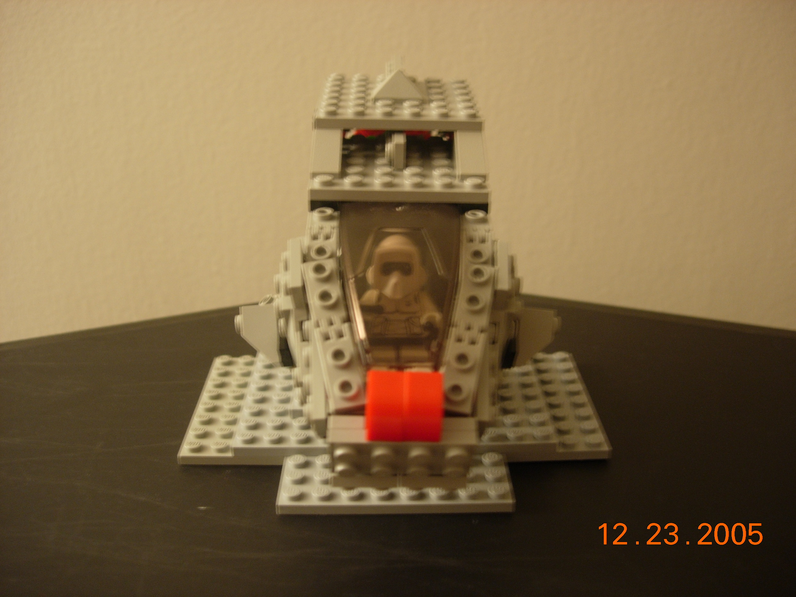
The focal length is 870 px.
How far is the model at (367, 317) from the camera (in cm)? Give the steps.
Opposite edges: (395, 68), (392, 513)
Actual size ≈ 13.5 cm
Size in pixels = √((395 - 392)² + (513 - 68)²) = 445 px
Depth = focal length · actual size / size in pixels = 870 · 13.5 / 445 = 26.4 cm
